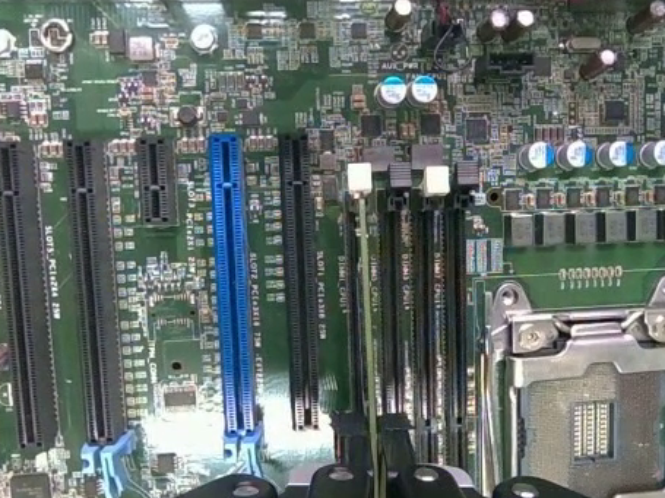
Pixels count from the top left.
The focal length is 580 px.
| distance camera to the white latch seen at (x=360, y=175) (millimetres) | 163 |
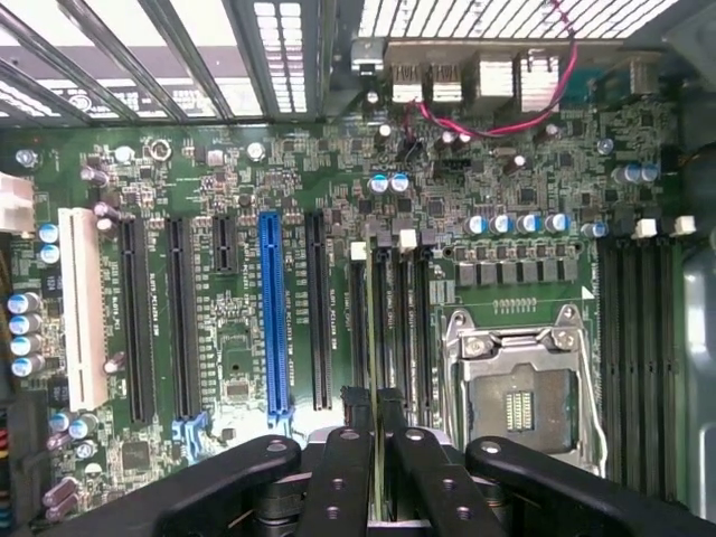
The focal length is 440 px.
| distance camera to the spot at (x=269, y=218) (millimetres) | 200 |
